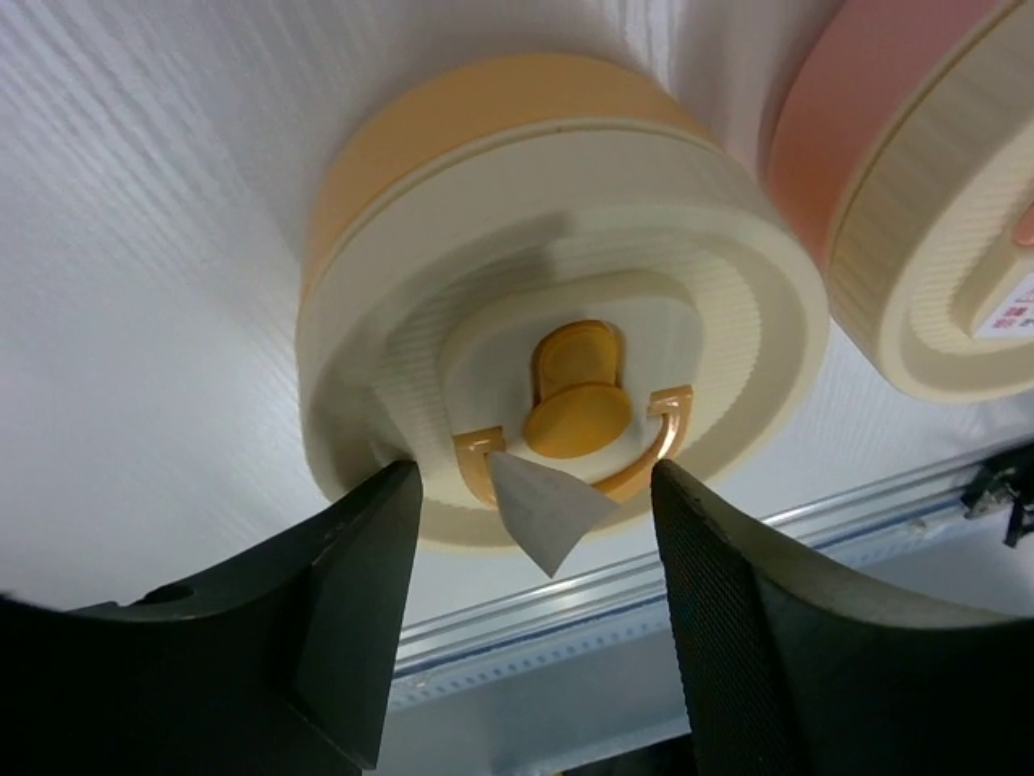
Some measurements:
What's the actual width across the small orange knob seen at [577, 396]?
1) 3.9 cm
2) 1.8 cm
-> 2) 1.8 cm
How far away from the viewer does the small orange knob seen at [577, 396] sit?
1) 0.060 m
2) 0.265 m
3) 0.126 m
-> 3) 0.126 m
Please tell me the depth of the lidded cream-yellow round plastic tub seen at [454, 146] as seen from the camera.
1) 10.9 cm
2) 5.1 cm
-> 1) 10.9 cm
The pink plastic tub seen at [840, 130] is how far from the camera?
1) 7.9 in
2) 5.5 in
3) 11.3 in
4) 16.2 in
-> 2) 5.5 in
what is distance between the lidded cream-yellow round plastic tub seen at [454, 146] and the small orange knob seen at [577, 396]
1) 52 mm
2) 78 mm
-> 1) 52 mm
